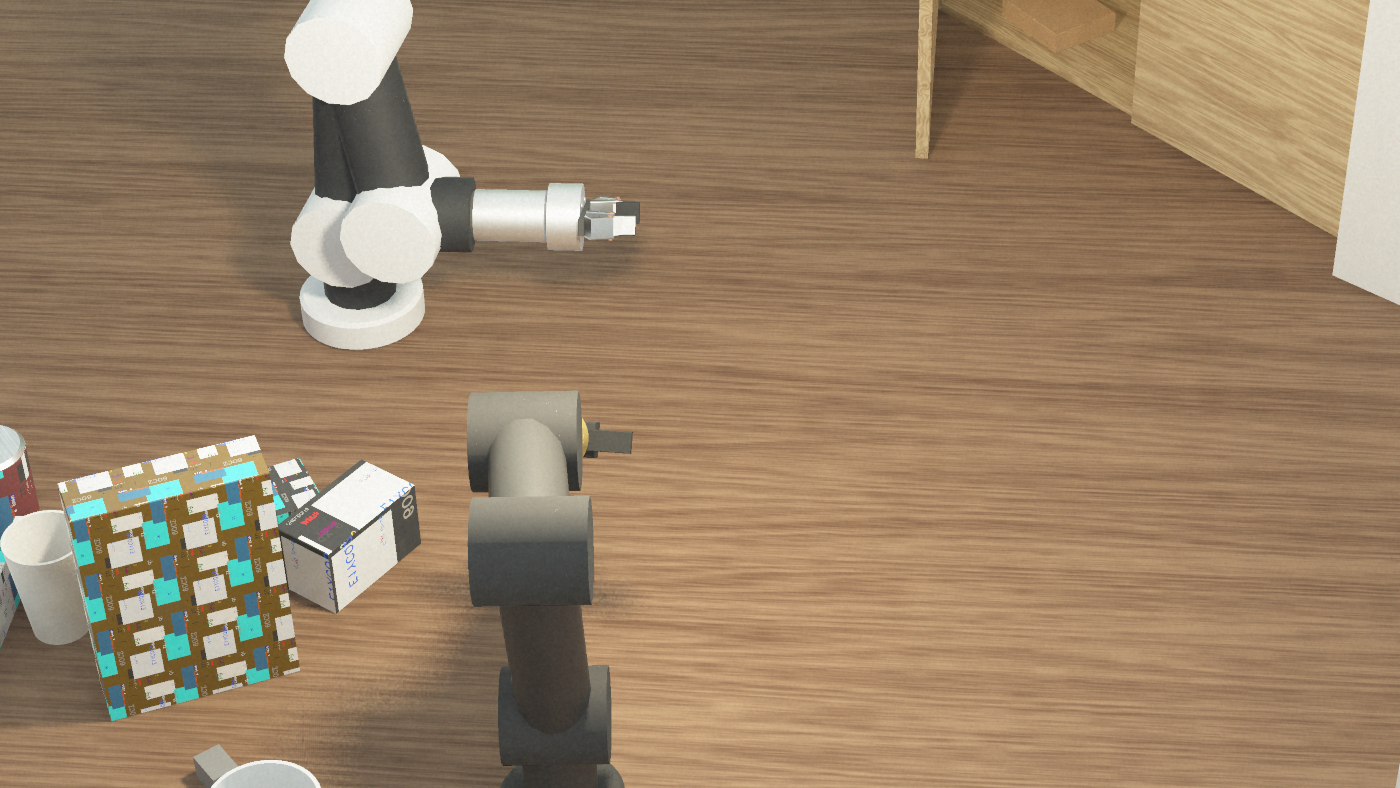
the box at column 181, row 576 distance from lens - 8.0 ft
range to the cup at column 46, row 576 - 8.3 ft
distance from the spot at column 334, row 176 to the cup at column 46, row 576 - 1.7 ft
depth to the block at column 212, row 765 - 8.0 ft
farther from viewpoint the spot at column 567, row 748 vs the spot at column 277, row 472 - The spot at column 277, row 472
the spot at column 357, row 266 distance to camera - 9.3 ft
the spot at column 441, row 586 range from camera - 8.7 ft
